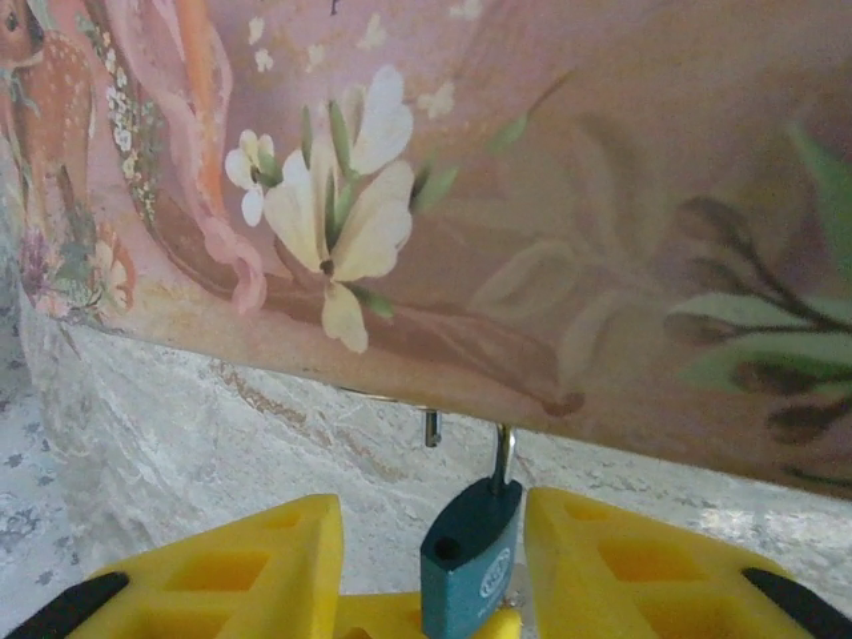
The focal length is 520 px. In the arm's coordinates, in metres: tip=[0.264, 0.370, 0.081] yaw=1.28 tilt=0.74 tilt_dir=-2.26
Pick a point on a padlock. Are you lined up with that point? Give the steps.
Padlock: at (469, 565)
Going straight down, the gripper lands at: (436, 514)
Offset right in the image ~ 0.009 m
Offset up in the image ~ -0.006 m
Image right, in the arm's axes = (cos(yaw), sin(yaw)) = (cos(1.28), sin(1.28)) = (0.287, 0.958)
Image up, in the arm's axes = (-sin(yaw), cos(yaw)) = (-0.958, 0.287)
Move = offset right * image right + offset up * image up = 0.009 * (0.287, 0.958) + (-0.006) * (-0.958, 0.287) = (0.008, 0.007) m
New position = tip + move = (0.264, 0.370) + (0.008, 0.007) = (0.272, 0.377) m
Distance to move = sqrt(0.008**2 + 0.007**2) = 0.011 m
Lined up (within 0.02 m)? 0.011 < 0.02, so yes
